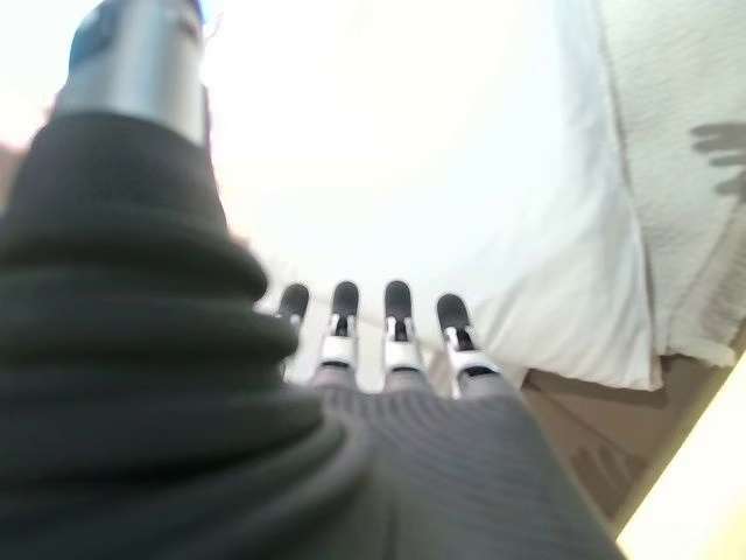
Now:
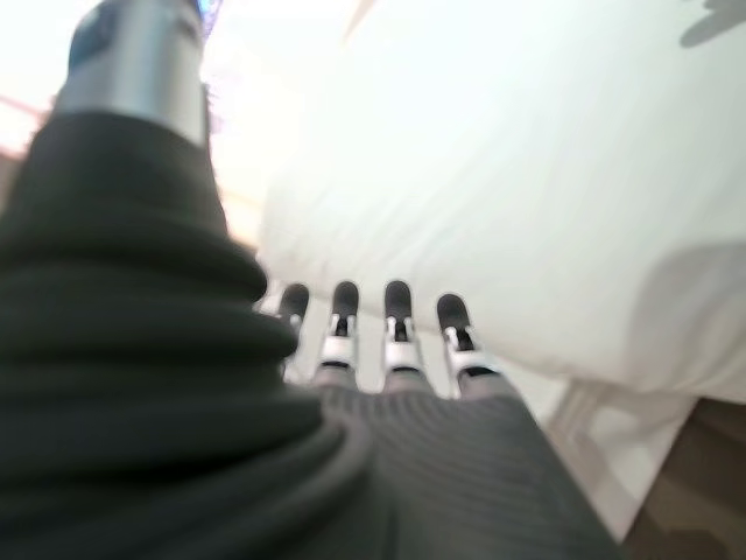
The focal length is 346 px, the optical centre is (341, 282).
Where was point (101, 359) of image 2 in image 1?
on the gripper
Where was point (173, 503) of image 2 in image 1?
on the gripper
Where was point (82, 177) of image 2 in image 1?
on the gripper
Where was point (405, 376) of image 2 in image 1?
on the gripper
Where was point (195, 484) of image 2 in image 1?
on the gripper
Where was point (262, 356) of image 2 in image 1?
on the gripper
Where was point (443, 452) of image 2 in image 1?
on the gripper
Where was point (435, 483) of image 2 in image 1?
on the gripper
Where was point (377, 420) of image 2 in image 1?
on the gripper
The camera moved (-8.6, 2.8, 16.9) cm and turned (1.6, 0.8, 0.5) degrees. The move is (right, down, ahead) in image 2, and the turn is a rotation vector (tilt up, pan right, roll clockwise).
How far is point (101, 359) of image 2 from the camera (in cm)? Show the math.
Same point in image 1: it moves with the camera, so can't triangulate
Depth by eye: about 4.8 cm
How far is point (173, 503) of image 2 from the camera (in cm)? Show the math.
Same point in image 1: it moves with the camera, so can't triangulate
Depth by eye: about 4.6 cm
